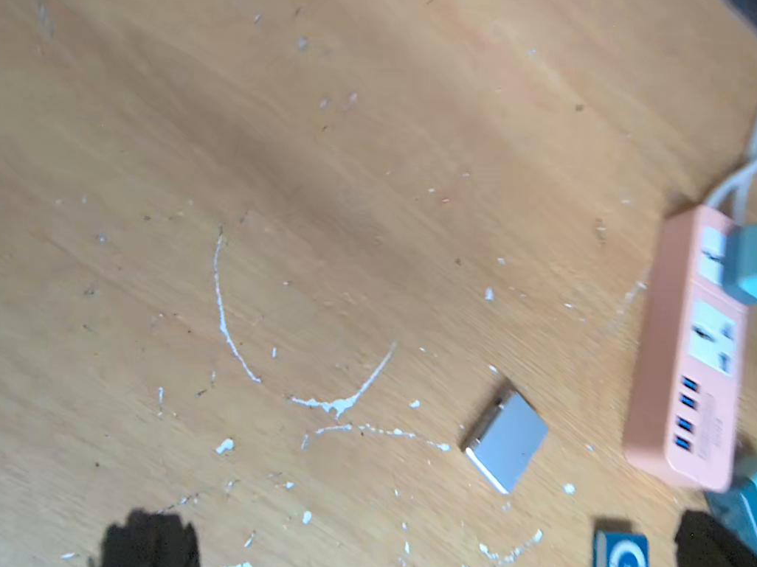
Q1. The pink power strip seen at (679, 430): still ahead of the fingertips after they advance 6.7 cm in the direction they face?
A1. yes

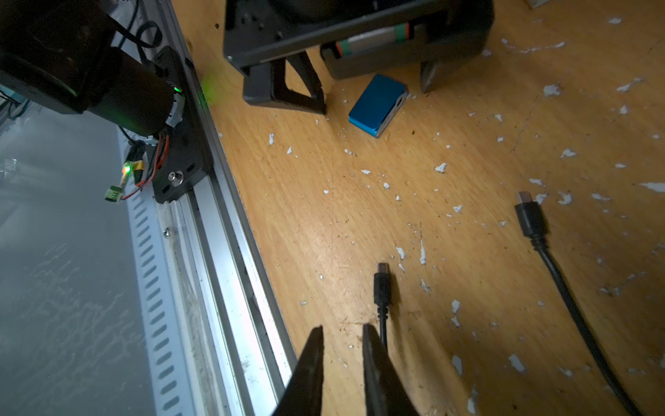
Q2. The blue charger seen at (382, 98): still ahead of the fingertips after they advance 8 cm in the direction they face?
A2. yes

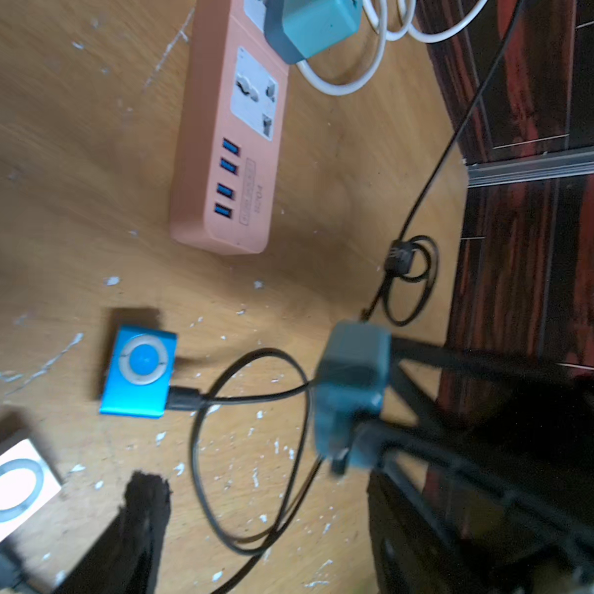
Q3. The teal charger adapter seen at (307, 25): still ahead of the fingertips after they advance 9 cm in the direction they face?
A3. yes

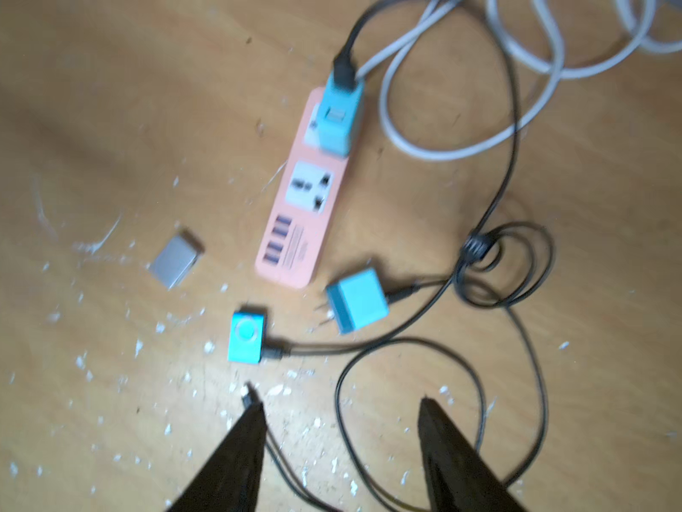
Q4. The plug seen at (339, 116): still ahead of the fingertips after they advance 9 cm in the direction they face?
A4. yes

